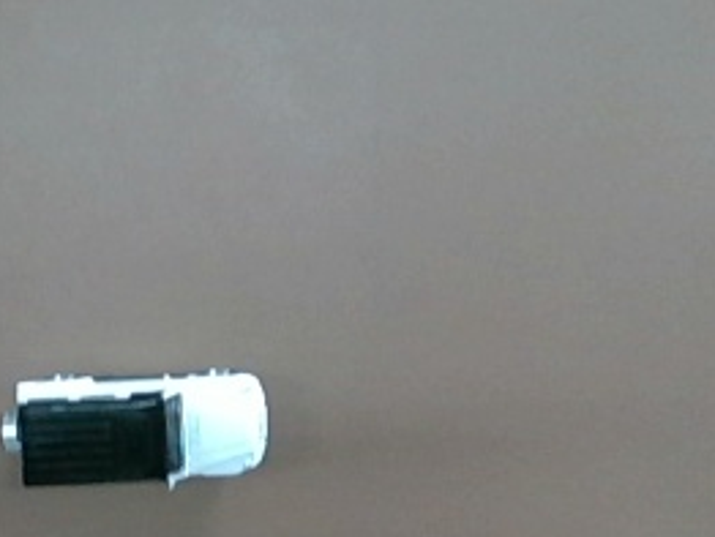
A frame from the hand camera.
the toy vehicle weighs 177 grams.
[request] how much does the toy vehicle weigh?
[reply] 177 grams
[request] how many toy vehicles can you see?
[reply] just one
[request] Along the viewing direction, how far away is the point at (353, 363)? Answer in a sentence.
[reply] It's roughly 0.557 m from the lens.
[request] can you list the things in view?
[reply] a white and black toy vehicle on a plain brownish-grey surface.
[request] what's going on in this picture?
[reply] a white and black toy vehicle sits near the lower left of a plain brownish-grey surface.
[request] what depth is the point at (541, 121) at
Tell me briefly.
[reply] Roughly 0.568 m from the viewpoint.
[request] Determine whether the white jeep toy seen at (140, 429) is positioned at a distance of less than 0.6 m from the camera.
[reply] Yes.
